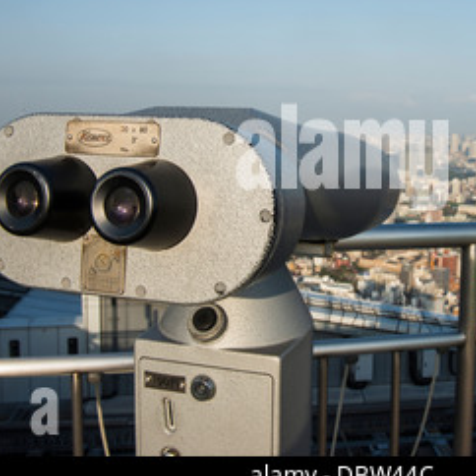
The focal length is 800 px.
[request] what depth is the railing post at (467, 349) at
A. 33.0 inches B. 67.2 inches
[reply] B
